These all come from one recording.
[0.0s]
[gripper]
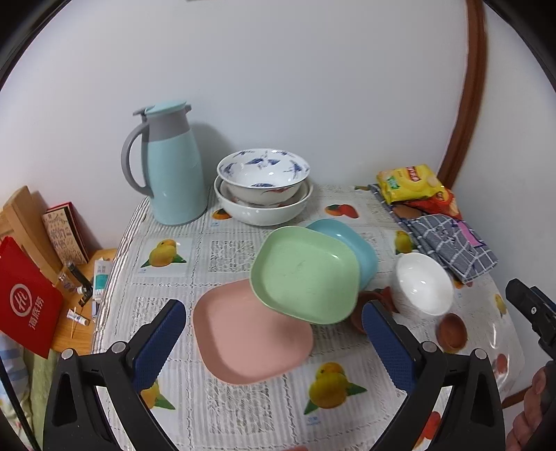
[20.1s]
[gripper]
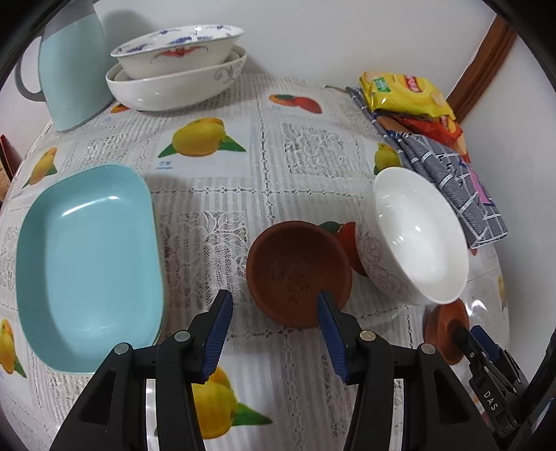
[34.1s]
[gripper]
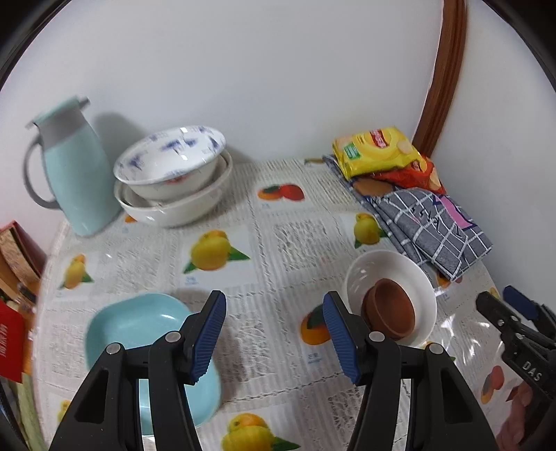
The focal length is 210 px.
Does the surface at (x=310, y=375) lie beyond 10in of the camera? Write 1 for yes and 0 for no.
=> 0
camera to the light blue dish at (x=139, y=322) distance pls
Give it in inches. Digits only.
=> 7.4
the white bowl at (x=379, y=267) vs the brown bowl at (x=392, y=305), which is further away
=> white bowl
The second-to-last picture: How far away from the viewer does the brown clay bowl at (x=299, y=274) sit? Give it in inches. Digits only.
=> 6.0
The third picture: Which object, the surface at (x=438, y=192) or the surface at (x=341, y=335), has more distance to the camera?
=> surface at (x=438, y=192)
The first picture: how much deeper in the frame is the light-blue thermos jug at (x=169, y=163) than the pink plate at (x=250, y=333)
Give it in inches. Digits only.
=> 2.3
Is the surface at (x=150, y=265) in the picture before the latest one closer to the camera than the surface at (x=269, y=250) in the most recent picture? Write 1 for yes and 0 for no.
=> 1
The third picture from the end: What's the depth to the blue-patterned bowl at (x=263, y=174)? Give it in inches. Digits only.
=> 18.6
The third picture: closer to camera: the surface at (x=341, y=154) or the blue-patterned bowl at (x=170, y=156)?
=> blue-patterned bowl at (x=170, y=156)
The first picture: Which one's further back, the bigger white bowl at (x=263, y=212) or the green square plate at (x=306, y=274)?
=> bigger white bowl
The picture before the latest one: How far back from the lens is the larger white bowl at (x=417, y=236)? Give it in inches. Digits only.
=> 7.1
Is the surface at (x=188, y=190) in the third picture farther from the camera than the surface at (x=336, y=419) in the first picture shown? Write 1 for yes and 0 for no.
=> 1
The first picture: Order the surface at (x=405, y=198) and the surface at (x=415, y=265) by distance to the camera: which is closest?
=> surface at (x=415, y=265)
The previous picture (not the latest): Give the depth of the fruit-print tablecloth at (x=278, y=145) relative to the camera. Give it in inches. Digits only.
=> 8.4
